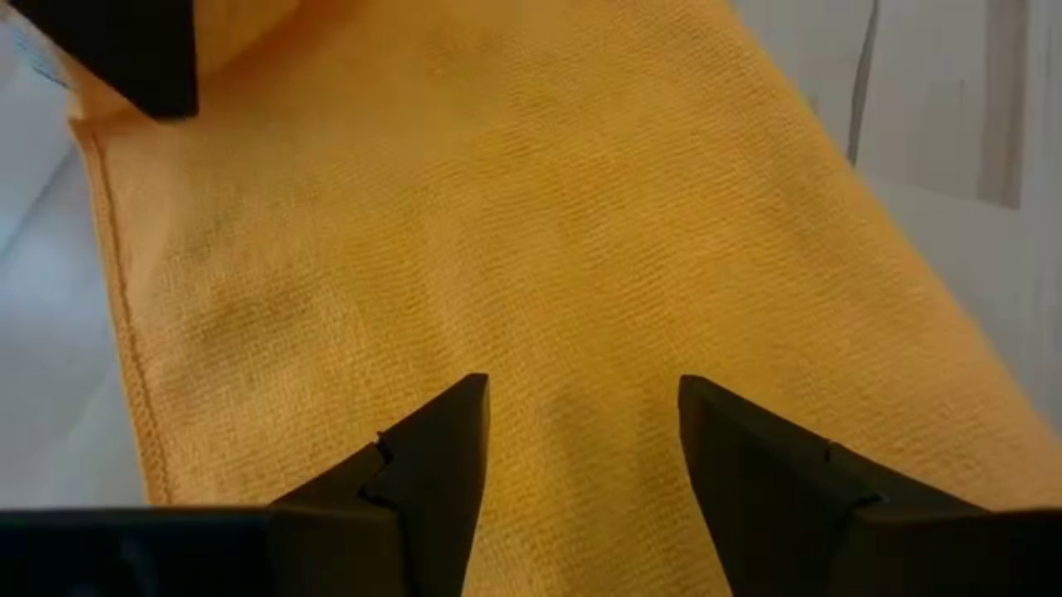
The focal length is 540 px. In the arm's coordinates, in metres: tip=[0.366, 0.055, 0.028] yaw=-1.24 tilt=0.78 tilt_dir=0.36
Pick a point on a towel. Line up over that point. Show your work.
Towel: at (521, 189)
Going straight down, the gripper lands at: (583, 403)
Offset right in the picture ≈ -0.013 m
Offset up in the picture ≈ 0.054 m
Picture right, in the arm's axes = (cos(yaw), sin(yaw)) = (cos(-1.24), sin(-1.24)) = (0.325, -0.946)
Picture up, in the arm's axes = (-sin(yaw), cos(yaw)) = (0.946, 0.325)
Move = offset right · picture right + offset up · picture up = -0.013 · (0.325, -0.946) + 0.054 · (0.946, 0.325) = (0.047, 0.030) m
New position = tip + move = (0.366, 0.055) + (0.047, 0.030) = (0.413, 0.085) m
Distance to move = √(0.047² + 0.030²) = 0.056 m
Already lined up (within 0.02 m)? 0.056 ≥ 0.02, so no
